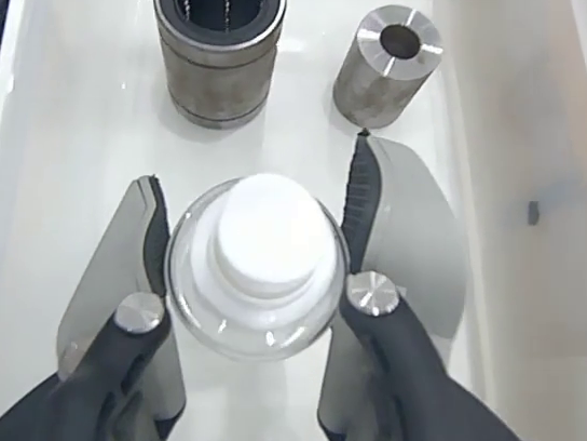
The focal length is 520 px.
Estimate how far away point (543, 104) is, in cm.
19.6
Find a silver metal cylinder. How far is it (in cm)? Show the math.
Pixel: (394, 52)
Endpoints: (343, 116), (422, 14)
Apparent size = √((422 - 343)² + (116 - 14)²) = 129 px
Actual size ≈ 6.1 cm
Distance from the camera = focal length × actual size / apparent size = 520 × 6.1 / 129 = 24.6 cm
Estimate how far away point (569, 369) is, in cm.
17.0
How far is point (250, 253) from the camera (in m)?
0.099
